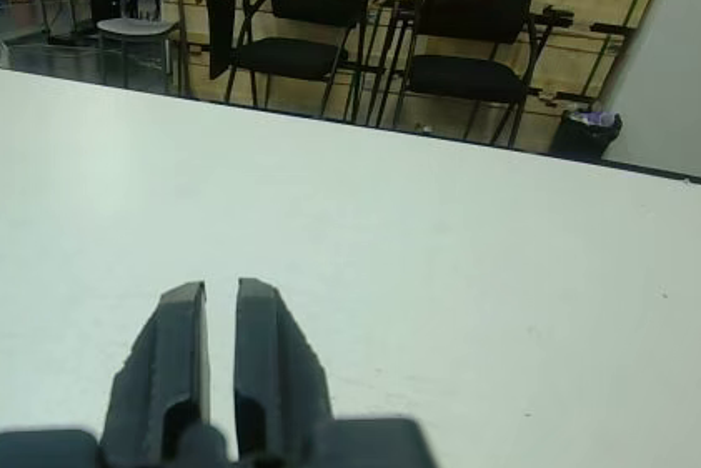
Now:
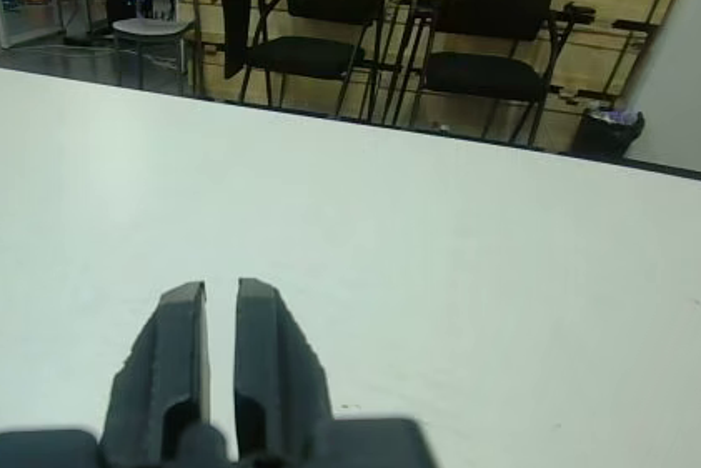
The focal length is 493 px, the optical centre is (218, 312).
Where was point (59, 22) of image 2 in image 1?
[43, 21]
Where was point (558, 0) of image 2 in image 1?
[537, 4]
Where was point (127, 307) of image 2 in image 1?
[116, 305]
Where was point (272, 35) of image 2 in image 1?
[256, 36]
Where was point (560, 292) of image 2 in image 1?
[540, 288]
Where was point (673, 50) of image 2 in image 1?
[649, 53]
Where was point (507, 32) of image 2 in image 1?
[487, 35]
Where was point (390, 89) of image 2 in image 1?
[373, 90]
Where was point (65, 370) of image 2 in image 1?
[55, 368]
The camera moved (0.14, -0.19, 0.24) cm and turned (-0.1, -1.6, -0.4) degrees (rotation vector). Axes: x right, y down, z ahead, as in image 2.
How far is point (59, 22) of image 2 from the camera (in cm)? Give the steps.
Same point in image 1: (43, 21)
Lens distortion: small
Corrected for the turn = (43, 21) rotated by (0.1, 1.6, 0.4) degrees = (60, 21)
Disparity in x = 60 - 59 = 1 px, too small to triangulate
Estimated depth ≈ 372.3 cm
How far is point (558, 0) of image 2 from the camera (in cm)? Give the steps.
Same point in image 1: (537, 4)
Lens distortion: small
Corrected for the turn = (537, 4) rotated by (0.1, 1.6, 0.4) degrees = (559, -1)
Disparity in x = 559 - 558 = 1 px, too small to triangulate
Estimated depth ≈ 205.4 cm
